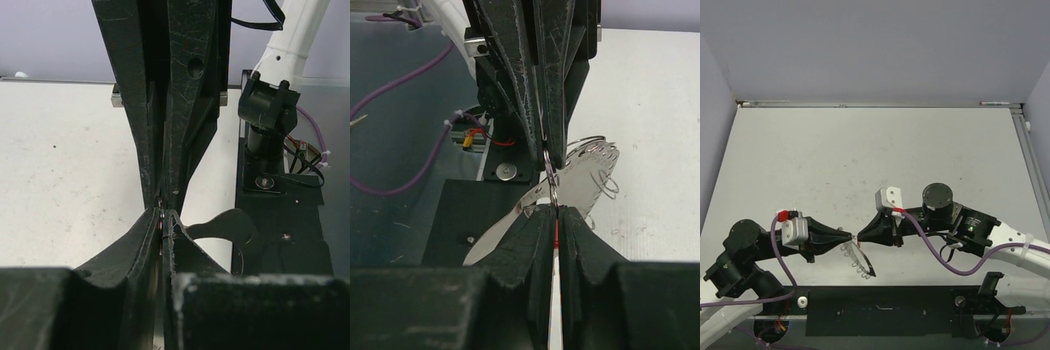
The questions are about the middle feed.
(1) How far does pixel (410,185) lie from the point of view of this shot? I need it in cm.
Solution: ~47.3 cm.
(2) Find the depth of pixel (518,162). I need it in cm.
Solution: ~46.7 cm.
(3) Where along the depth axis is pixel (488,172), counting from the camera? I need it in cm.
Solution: ~46.5 cm.
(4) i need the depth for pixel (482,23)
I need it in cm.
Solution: ~16.0 cm.
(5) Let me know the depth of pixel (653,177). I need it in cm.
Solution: ~43.7 cm.
